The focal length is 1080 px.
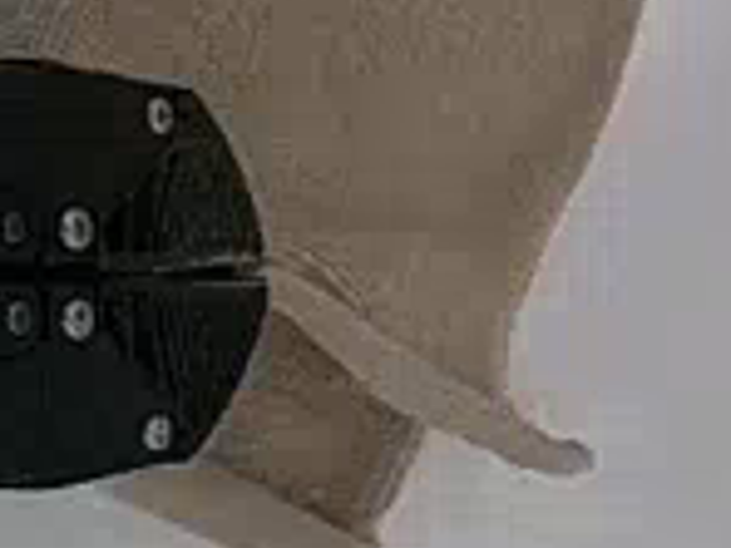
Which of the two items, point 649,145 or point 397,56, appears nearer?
point 397,56

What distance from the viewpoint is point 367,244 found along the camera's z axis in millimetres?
298

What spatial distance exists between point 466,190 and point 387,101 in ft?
0.120

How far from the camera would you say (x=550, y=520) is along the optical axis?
1.145 ft

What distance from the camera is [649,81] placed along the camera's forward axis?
1.201ft

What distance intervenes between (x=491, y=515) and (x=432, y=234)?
9.2 cm

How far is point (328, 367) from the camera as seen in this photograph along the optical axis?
11.44 inches

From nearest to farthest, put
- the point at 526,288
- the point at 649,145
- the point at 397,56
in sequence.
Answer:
1. the point at 397,56
2. the point at 526,288
3. the point at 649,145

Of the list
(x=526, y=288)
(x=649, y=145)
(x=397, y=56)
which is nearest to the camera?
(x=397, y=56)

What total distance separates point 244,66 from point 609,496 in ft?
0.639

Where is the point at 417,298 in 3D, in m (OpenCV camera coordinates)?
(0.016, 0.007, 0.307)

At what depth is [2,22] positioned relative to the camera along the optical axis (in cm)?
24.0

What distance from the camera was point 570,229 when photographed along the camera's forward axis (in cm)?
34.8

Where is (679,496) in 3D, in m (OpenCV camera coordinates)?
(0.117, 0.084, 0.391)

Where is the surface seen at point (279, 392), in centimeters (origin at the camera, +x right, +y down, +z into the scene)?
(-2.0, 3.0, 28.3)

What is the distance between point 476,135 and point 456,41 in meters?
0.027

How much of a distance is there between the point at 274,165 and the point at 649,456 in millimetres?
184

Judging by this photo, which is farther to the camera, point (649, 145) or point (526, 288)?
point (649, 145)

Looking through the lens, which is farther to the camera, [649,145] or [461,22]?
[649,145]

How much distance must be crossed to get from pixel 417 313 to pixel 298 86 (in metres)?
0.071

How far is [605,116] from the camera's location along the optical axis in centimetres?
34.9

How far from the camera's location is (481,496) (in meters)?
0.330

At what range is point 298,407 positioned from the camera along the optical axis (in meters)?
0.287
